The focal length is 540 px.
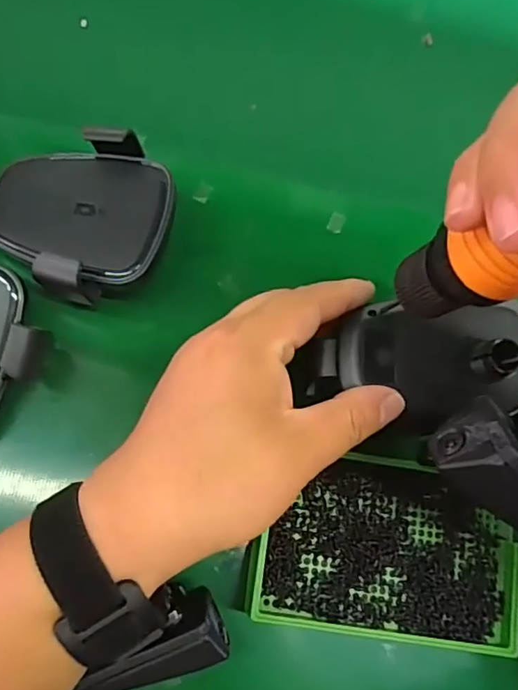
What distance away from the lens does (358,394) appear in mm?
230

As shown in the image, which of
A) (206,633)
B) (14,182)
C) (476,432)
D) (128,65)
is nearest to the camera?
(476,432)

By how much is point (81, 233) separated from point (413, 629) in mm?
266

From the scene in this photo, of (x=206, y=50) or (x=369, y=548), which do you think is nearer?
(x=369, y=548)

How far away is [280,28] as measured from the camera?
48.0cm

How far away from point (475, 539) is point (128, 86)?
1.398 ft

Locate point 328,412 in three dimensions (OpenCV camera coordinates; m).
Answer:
(0.029, 0.029, 0.222)

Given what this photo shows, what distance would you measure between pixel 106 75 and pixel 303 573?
41.0 cm

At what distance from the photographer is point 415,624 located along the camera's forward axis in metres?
0.263

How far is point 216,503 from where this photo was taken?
0.196 metres

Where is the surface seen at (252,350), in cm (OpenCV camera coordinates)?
(-0.3, 0.3, 20.9)

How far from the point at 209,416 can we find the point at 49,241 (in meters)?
0.146

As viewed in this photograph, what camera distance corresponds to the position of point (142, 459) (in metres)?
0.204

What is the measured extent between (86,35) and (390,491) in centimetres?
40.7

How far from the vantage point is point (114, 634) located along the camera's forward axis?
0.614 feet

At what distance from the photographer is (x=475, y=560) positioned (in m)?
0.281

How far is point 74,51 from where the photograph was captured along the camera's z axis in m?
0.440

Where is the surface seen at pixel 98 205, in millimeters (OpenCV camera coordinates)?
(-84, -71, 287)

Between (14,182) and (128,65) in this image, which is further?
(128,65)

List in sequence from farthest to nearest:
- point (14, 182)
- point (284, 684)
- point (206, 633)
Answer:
point (14, 182) > point (284, 684) > point (206, 633)

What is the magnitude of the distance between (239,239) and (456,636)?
245mm

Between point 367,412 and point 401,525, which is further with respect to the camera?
point 401,525

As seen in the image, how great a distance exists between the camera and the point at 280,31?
1.578 ft
